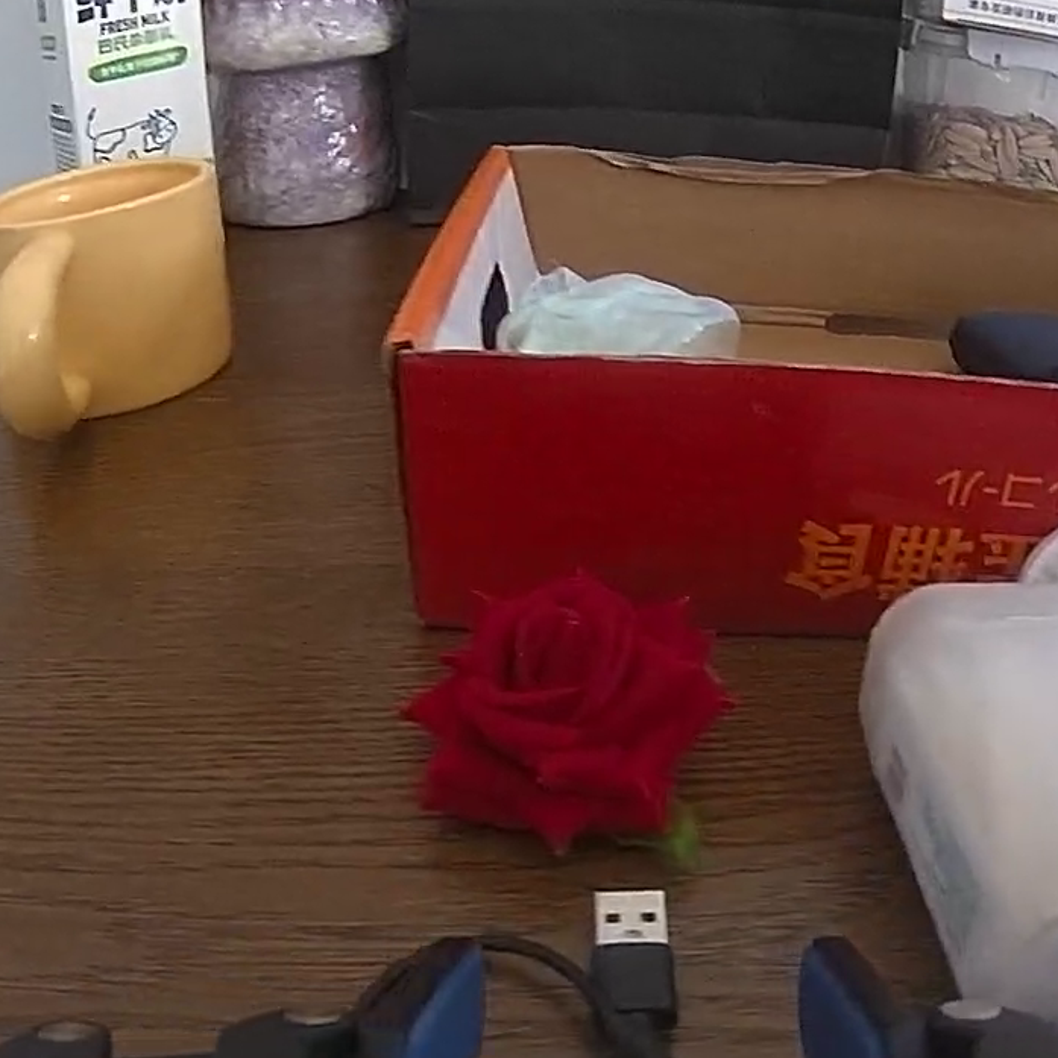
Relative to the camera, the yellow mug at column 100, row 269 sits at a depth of 330 millimeters.
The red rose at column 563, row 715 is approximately 46 millimeters in width.
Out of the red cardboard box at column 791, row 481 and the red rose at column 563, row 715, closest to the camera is the red rose.
